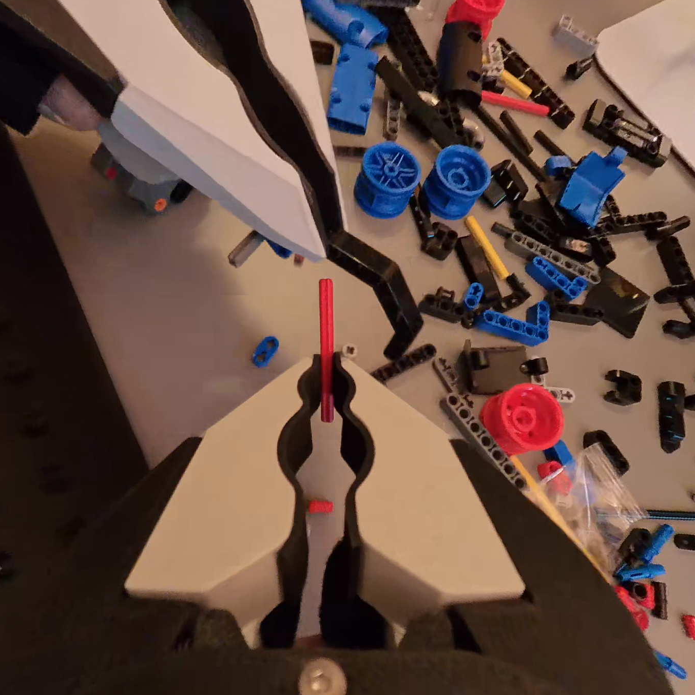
Ranking the black angled beam at (389, 290) and the red hub at (522, 418) by depth, the farther comes out as the red hub.
Straight-line distance, the blue hubs at (389, 181) to the red hub at (522, 418): 134 millimetres.
In the comparison between pixel (10, 462) and the blue hubs at (389, 181), the closer to the camera is pixel (10, 462).
Pixel (497, 564) and the black angled beam at (389, 290) are 89 millimetres apart.
Of pixel (660, 359) and the axle at (326, 332), the one with the larger depth is pixel (660, 359).
The distance from the camera to pixel (530, 391) comes out to 195 millimetres.
The additional distance from the camera to pixel (354, 405), beyond pixel (497, 564), is 40 millimetres.
Of pixel (24, 425) and pixel (216, 244), nearest the camera position is pixel (24, 425).
